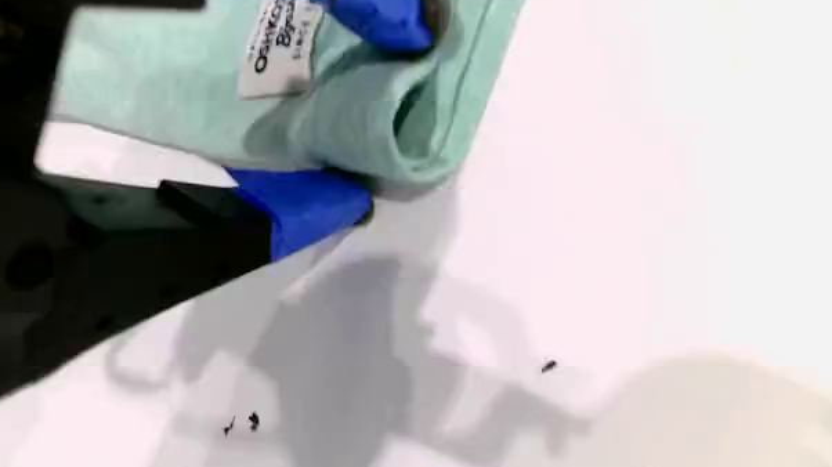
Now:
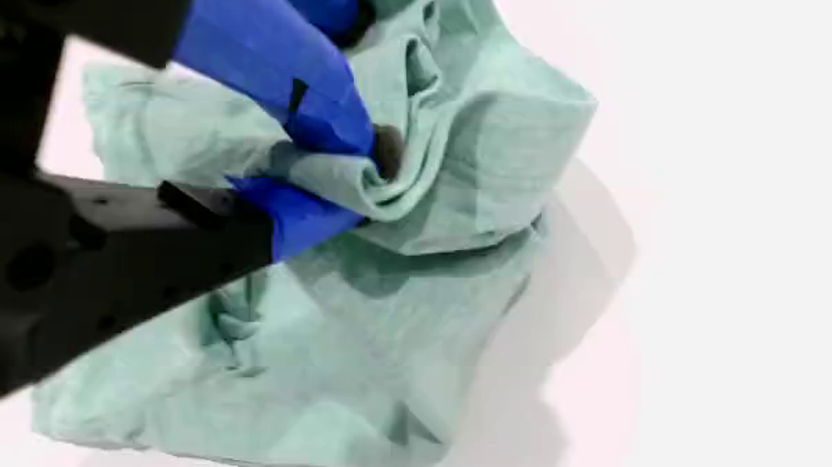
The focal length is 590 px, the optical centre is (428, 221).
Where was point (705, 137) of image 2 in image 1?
out of view
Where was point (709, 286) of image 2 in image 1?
[587, 147]
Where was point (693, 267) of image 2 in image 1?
[577, 119]
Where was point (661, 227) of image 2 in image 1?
[559, 60]
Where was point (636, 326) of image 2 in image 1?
[488, 184]
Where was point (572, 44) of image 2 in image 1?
out of view
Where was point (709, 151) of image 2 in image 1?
out of view
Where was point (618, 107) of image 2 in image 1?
out of view
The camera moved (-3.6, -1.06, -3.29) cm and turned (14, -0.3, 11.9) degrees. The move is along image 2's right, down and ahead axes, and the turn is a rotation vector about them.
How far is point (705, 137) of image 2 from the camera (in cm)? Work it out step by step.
In image 1: out of view, so can't triangulate
Estimated depth ≈ 14.0 cm
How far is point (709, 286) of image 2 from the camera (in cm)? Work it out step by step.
In image 1: (587, 147)
Lens distortion: small
Without the rotation = (587, 147) rotated by (-14, 0.3, -11.9) degrees = (585, 259)
Shift in x = 585 - 709 = -124 px
Pixels from centre = 585 - 428 = 157 px
Depth = (focal length * move right - pixels from centre * move ahead) / shift = (590 * (-3.6) - 157 * (-3.29)) / (-124) = (-2124 - (-516.53)) / (-124) = -1607.47 / (-124) = 13.0 cm
